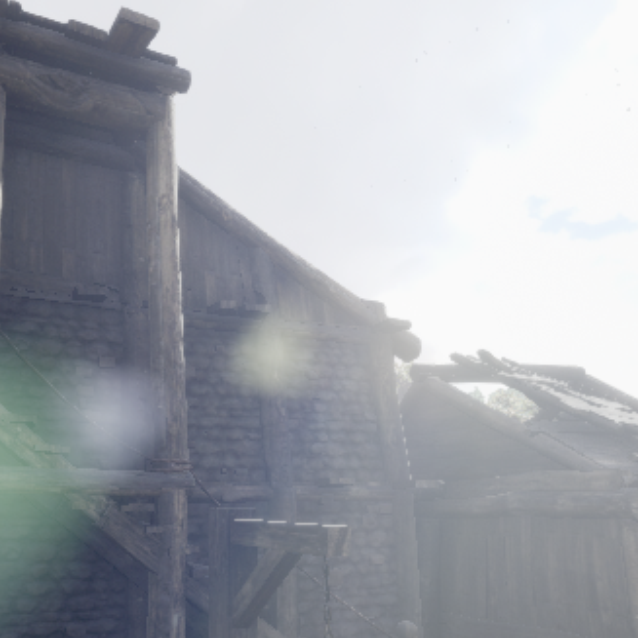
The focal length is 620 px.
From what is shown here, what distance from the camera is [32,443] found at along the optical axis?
6348 mm

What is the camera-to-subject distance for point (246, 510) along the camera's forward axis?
194 inches

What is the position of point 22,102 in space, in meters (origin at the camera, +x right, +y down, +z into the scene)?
(-3.77, -2.74, 7.66)

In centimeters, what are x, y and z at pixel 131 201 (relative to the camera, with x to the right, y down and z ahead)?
(-315, -193, 1022)

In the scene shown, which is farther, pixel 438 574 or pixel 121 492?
pixel 438 574

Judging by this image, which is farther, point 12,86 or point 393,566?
point 393,566

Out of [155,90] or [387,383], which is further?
[387,383]

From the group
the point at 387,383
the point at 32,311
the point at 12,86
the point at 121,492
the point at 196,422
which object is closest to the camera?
the point at 121,492

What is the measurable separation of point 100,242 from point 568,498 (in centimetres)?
951

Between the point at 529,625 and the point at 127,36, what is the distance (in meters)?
12.1

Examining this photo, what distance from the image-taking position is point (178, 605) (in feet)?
21.8

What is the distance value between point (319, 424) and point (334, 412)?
415 millimetres

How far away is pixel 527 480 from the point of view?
43.1 feet

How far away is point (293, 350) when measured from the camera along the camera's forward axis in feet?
36.9

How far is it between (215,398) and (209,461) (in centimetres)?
105

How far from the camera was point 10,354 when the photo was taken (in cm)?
851

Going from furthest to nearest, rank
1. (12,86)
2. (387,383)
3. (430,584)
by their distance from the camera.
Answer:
(430,584), (387,383), (12,86)

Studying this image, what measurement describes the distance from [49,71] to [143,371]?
14.3 feet

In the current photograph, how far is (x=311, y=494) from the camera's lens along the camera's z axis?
10412 mm

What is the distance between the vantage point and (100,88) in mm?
8038

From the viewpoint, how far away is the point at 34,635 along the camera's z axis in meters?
7.56

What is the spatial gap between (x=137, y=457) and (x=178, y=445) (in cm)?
215

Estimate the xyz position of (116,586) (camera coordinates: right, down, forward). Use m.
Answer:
(-2.92, 3.87, 8.32)
